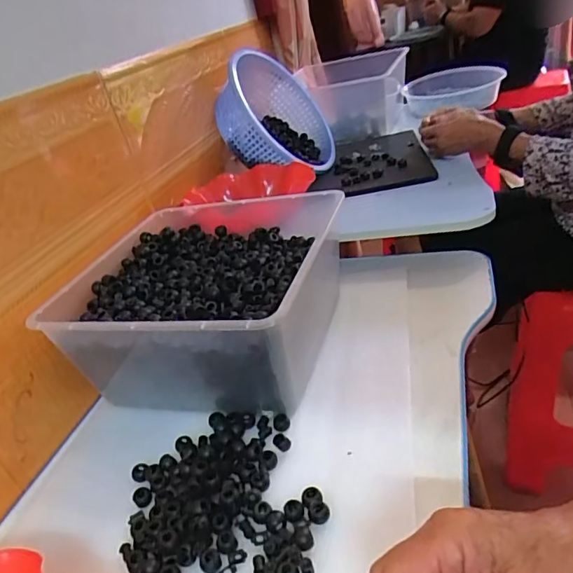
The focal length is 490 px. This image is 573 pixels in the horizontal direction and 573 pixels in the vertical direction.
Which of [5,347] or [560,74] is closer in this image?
[5,347]

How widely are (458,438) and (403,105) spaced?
1.024 meters

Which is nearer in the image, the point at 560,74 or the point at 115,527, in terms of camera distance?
the point at 115,527

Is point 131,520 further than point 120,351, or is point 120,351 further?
point 120,351

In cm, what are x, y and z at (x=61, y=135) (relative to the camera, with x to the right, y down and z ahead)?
(-27.8, -18.7, 60.3)

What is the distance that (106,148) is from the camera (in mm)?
696

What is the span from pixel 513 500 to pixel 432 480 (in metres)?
0.786

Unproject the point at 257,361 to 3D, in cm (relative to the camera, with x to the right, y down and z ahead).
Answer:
(-2.8, 7.2, 46.5)

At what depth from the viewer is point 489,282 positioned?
65.5 centimetres

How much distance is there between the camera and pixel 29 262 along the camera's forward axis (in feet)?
1.826

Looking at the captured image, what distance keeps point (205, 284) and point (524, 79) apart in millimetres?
2287

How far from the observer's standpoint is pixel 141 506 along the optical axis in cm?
45.1

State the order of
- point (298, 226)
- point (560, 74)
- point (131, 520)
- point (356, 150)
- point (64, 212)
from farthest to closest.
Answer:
1. point (560, 74)
2. point (356, 150)
3. point (298, 226)
4. point (64, 212)
5. point (131, 520)

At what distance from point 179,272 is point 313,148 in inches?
22.51

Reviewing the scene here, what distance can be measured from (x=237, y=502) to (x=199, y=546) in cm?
4.5

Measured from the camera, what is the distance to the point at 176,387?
528 mm

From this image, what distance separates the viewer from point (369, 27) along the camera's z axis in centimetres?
210.2

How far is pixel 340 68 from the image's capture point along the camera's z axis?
135.1cm

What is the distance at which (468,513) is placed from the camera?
0.267 metres

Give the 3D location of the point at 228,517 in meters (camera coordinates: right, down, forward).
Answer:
(-0.049, 0.197, 0.417)

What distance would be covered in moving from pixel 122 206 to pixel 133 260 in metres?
0.114

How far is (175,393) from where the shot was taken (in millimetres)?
538

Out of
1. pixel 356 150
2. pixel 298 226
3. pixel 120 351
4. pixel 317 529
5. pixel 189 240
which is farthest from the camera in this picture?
pixel 356 150
